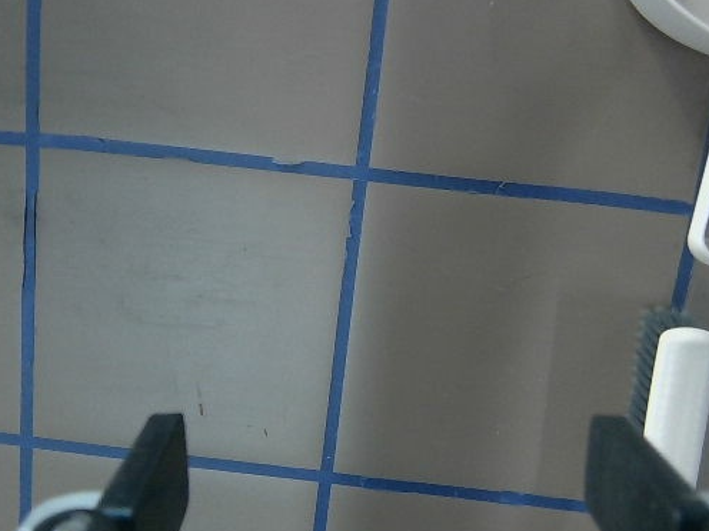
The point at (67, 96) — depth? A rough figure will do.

Around 459 millimetres

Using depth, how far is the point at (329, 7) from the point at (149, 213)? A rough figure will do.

Around 192 millimetres

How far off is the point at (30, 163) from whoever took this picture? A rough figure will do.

Around 470 millimetres

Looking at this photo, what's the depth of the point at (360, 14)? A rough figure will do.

Around 449 millimetres

